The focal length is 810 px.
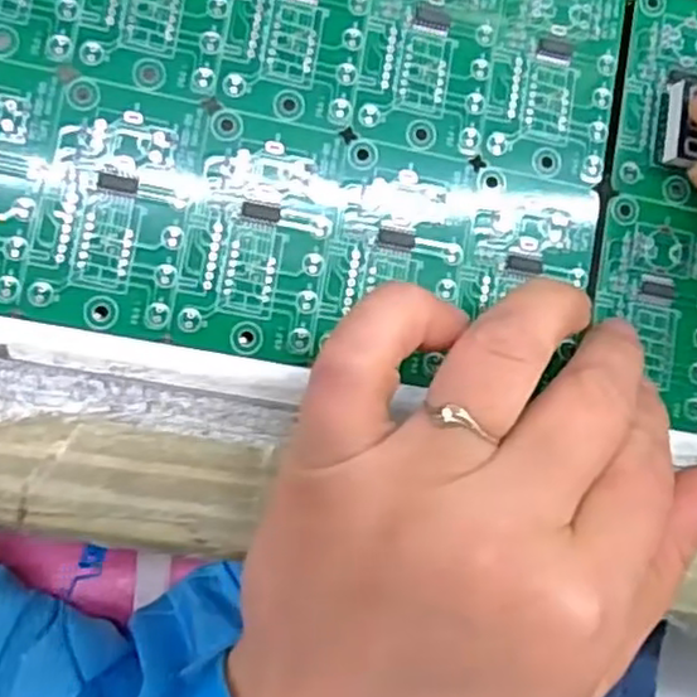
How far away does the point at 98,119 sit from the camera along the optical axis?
0.200 meters

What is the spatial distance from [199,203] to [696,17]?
0.510 ft

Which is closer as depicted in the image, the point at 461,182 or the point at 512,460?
the point at 512,460

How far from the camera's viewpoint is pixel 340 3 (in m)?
0.211

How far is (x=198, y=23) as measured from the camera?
0.204m

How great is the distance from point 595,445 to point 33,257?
138 millimetres

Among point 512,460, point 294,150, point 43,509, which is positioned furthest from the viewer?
point 294,150

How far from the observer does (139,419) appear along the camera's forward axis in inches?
7.57

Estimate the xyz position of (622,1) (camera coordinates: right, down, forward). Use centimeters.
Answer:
(7.9, -10.1, 22.8)

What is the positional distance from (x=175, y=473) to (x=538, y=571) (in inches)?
3.36

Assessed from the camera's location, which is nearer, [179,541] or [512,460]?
[512,460]

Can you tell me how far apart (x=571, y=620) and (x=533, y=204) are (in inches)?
4.40

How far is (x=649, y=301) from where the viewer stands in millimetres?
230

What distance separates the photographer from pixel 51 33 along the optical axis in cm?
19.7

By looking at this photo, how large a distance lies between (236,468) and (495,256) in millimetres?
89

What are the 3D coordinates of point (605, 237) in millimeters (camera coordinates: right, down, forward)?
(72, -32, 227)

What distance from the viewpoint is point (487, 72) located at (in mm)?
220

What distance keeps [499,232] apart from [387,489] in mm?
90

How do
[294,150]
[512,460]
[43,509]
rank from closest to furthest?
[512,460] < [43,509] < [294,150]

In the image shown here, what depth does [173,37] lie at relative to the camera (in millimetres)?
203

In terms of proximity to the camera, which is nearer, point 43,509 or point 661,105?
point 43,509

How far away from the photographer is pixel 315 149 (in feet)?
0.692

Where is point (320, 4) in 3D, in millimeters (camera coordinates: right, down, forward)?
(-8, -93, 210)
